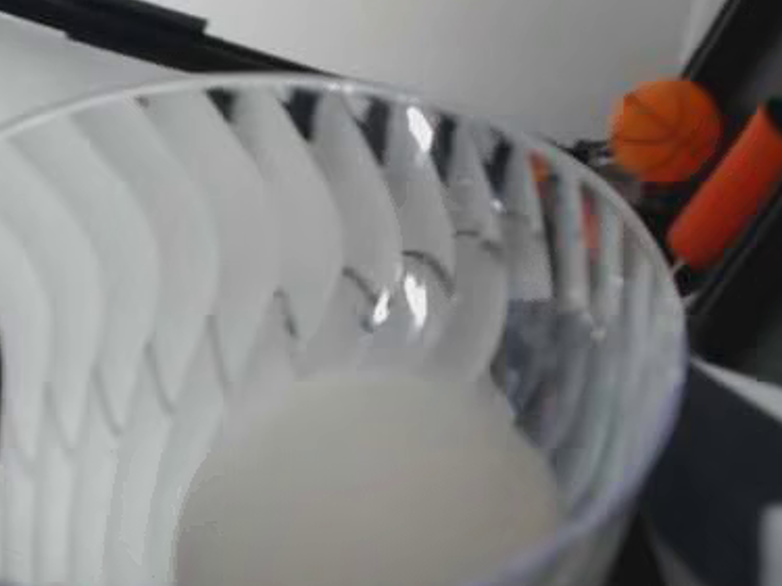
Query: width of the orange stick (millimeters)?
Result: 32
Query: What's the camera's distance to the orange stick (millimeters)?
Result: 731
